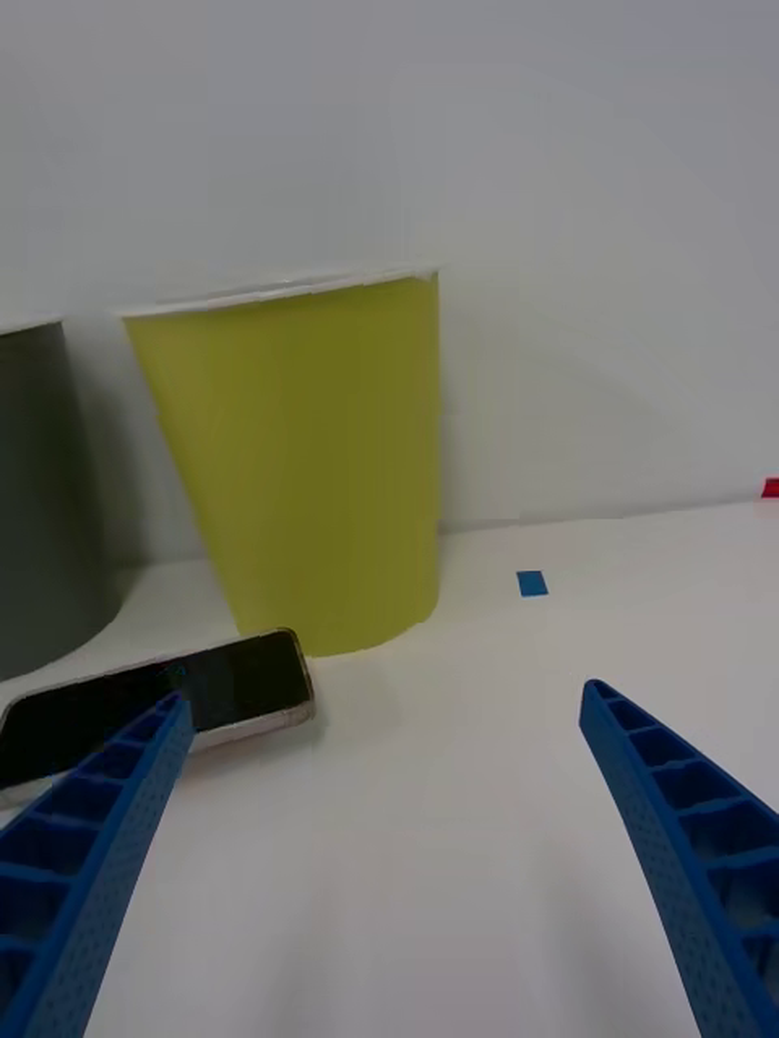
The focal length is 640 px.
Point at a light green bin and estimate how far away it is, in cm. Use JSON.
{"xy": [302, 463], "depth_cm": 36.2}
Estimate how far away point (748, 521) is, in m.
0.52
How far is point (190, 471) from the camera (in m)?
0.39
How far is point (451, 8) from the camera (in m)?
0.42
